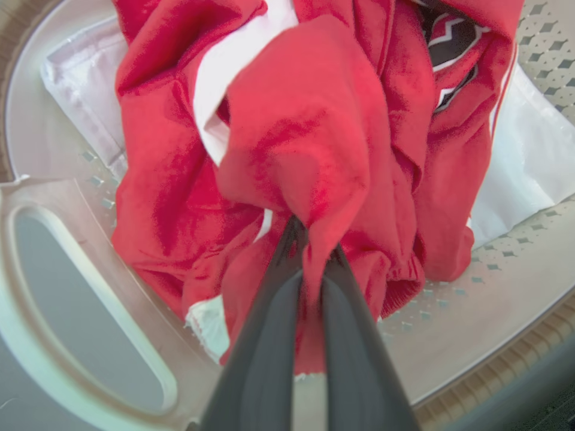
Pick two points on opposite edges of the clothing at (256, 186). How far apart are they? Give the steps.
True size ≈ 17.0 cm
Endpoints: (120, 186), (478, 186)
Size in the image = 478 − 120 = 358 px
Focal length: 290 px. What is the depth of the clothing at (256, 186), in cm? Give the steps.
Depth = focal length × true size ÷ size in the image = 290 × 17.0 ÷ 358 = 13.8 cm
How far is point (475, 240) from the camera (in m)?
0.195
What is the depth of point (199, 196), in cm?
12.6
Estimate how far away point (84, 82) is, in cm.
12.5
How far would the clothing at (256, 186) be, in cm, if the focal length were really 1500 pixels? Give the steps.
Depth = focal length × true size ÷ size in the image = 1500 × 17.0 ÷ 358 = 71.2 cm
